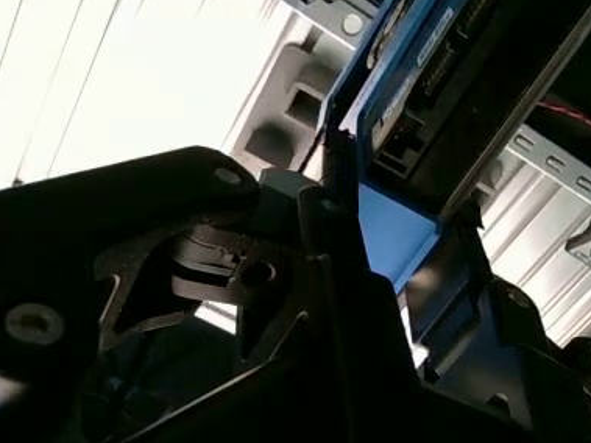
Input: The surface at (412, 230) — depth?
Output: 134 mm
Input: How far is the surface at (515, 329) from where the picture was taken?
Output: 109 mm
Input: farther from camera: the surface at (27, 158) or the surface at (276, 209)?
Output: The surface at (27, 158)
